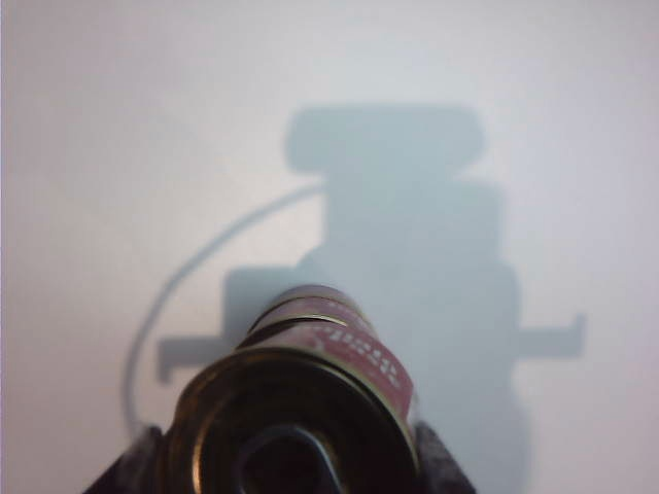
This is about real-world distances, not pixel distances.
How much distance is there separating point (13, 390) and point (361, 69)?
8.32 inches

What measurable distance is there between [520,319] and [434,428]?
0.212ft

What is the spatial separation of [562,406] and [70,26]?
280mm

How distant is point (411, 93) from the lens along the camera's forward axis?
211 mm

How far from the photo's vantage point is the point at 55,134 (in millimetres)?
205

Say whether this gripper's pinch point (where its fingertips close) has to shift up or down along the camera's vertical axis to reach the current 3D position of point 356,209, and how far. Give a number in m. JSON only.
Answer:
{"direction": "up", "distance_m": 0.054}

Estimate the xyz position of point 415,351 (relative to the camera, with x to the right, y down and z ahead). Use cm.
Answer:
(3.7, 4.9, 21.7)

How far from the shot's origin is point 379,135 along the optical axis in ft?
0.69

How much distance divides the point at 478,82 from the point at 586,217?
8.0 centimetres

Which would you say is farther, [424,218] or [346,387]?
[424,218]

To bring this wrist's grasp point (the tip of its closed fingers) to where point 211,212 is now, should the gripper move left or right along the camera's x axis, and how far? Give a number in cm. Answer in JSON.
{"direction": "left", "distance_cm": 4.6}

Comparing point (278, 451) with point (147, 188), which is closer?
point (278, 451)

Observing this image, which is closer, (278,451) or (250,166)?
(278,451)

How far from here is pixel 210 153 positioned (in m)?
0.21

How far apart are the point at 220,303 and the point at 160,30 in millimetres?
122

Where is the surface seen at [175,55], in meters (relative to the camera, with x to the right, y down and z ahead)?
(-0.070, -0.083, 0.206)

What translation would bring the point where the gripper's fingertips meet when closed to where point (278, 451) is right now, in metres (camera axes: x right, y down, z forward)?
(-0.002, 0.004, -0.002)

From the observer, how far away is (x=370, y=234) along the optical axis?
0.699 feet

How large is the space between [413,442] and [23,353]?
0.20 meters

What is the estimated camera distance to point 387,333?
216 mm

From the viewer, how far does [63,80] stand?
0.669 ft

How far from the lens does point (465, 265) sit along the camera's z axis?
216 mm

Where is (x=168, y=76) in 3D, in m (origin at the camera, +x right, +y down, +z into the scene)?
(-0.073, -0.074, 0.206)

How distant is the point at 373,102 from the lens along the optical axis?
0.690ft

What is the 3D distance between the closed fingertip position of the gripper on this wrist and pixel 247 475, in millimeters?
13
